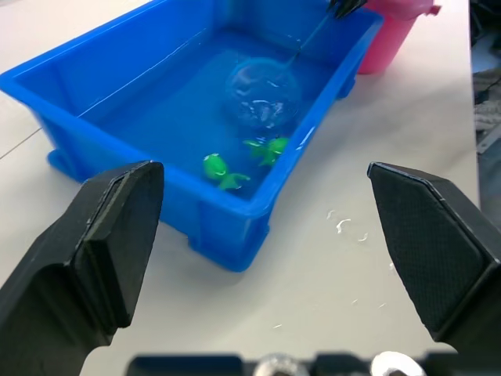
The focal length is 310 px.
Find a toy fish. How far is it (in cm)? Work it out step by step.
Location: (214, 166)
Endpoints: (203, 159), (240, 187)
Span in the image = √((240 - 203)² + (187 - 159)²) = 46 px
True span ≈ 3.7 cm
Depth = focal length × true span / span in the image = 310 × 3.7 / 46 = 24.9 cm
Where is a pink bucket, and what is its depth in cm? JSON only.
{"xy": [401, 13], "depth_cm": 31.3}
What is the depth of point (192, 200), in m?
0.174
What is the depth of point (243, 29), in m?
0.374
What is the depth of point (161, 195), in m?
0.098
